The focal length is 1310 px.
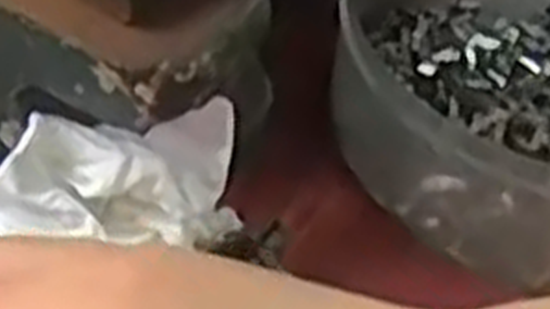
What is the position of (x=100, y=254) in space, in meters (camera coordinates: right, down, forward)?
(-0.032, 0.018, 0.240)

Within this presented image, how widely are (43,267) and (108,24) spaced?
8.1 cm

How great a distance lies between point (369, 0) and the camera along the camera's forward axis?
1.401 ft

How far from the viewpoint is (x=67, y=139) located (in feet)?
1.104

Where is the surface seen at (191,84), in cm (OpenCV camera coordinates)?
(-1.9, -1.6, 30.5)

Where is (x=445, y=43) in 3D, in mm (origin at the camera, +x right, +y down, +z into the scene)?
(54, -35, 421)

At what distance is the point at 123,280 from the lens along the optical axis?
23.2 cm

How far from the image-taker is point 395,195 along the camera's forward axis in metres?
0.365

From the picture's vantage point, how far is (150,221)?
0.337 meters

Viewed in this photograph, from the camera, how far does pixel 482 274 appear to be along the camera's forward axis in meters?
0.359

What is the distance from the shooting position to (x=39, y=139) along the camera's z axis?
338 millimetres

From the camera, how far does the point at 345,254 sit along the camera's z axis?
364 mm

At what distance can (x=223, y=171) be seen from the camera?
0.329m

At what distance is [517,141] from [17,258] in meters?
0.191
